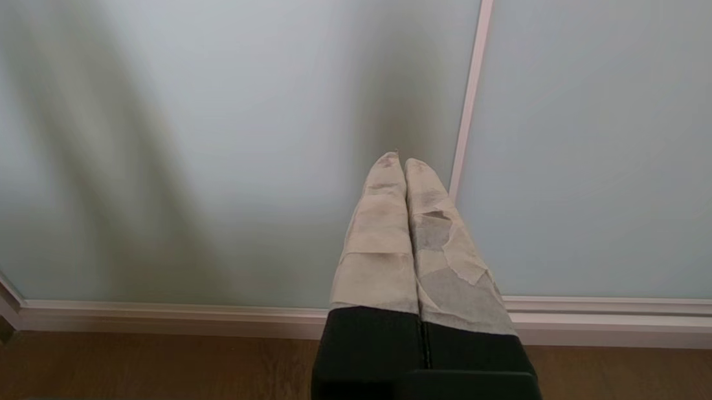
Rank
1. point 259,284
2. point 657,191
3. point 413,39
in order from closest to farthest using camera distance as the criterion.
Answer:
point 413,39, point 657,191, point 259,284

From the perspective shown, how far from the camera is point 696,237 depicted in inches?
26.02

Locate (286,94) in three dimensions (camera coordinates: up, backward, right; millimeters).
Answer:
(127, -504, -84)

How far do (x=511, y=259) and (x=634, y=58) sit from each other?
1.168 feet

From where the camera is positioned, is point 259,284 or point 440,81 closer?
point 440,81

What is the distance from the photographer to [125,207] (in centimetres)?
64.3

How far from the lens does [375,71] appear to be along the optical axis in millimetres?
479

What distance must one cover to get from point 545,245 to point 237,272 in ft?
1.70

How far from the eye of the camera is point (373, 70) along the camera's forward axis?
478 mm

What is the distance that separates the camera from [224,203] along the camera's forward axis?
0.63 m

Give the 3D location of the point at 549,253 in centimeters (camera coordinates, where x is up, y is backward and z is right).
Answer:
(-8.8, -69.0, 31.9)

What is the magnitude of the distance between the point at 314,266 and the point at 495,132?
366 mm

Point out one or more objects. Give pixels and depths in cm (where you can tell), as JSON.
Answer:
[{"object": "silver stile", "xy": [474, 88], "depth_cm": 48.5}, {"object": "glass", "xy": [206, 120]}]

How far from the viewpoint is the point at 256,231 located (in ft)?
2.18

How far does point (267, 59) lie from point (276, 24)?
0.04 meters

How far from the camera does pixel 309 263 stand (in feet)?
2.33

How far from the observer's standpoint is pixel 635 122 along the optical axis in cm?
51.8

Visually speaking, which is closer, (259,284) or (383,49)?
(383,49)
